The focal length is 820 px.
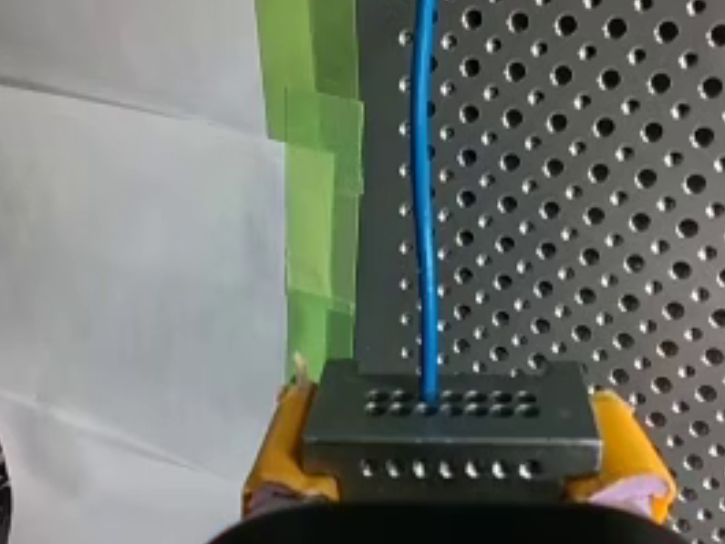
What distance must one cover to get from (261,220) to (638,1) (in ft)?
0.71

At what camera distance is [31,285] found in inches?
21.87

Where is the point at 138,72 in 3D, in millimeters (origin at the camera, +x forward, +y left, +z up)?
(439, 114, 102)

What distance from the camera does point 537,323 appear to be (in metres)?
0.40

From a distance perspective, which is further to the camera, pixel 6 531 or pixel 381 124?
pixel 6 531

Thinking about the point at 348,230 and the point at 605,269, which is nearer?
the point at 605,269

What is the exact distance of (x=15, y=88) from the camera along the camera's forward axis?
0.47 meters

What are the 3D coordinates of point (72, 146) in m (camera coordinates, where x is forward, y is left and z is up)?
(0.477, 0.159, 0.069)

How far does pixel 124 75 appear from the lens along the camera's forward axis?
444 mm

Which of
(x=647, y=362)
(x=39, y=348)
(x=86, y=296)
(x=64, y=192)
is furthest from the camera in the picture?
(x=39, y=348)

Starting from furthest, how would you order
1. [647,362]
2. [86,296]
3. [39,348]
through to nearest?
[39,348]
[86,296]
[647,362]

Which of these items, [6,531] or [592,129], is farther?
[6,531]

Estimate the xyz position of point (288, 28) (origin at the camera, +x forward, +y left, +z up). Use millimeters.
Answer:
(389, 33, 112)

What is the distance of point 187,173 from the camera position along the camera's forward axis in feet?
1.48

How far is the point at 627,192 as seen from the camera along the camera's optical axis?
35.2 cm

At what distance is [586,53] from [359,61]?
0.338 feet

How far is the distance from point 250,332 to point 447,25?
8.41 inches

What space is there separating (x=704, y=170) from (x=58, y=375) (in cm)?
45.0

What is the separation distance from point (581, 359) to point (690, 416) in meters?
0.06

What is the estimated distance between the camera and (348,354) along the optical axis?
1.487 feet

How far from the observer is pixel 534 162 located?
1.194 ft

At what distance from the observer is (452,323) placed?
416mm

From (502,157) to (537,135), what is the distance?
0.02 m
